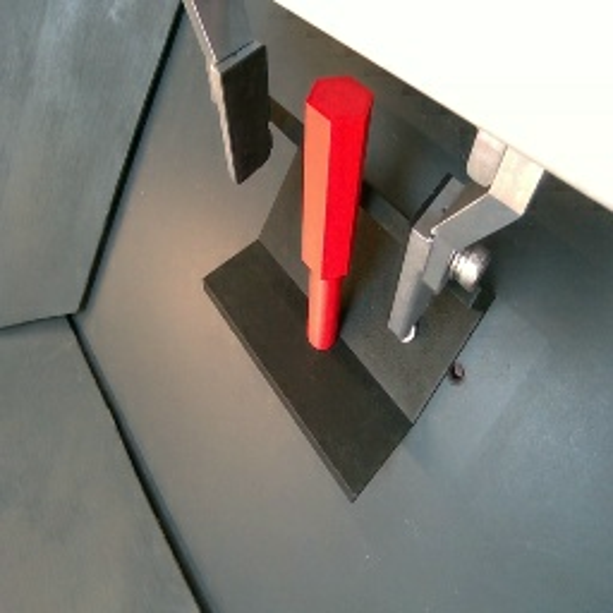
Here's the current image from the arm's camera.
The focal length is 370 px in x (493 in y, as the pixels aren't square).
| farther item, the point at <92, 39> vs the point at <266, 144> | The point at <92, 39>. |
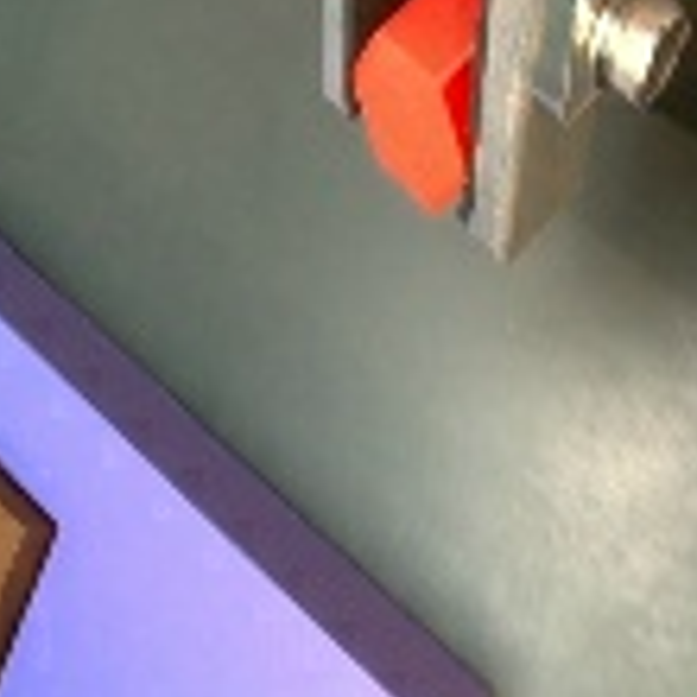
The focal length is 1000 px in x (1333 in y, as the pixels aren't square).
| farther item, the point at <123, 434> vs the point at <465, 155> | The point at <123, 434>. |
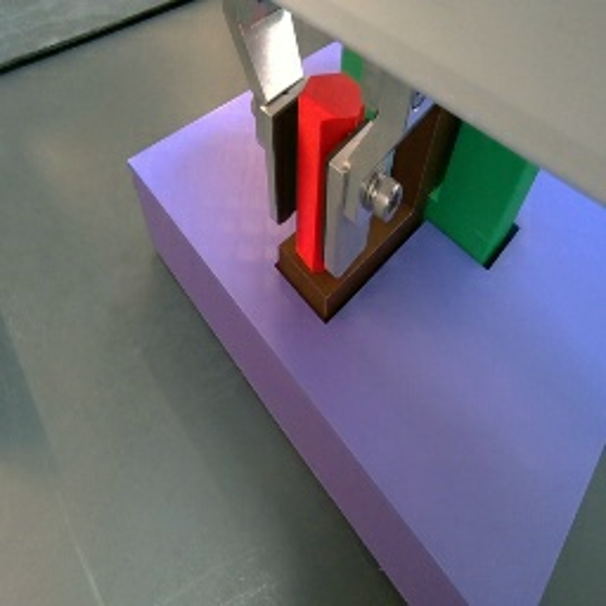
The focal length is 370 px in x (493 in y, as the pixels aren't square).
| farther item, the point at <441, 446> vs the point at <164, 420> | The point at <164, 420>. |
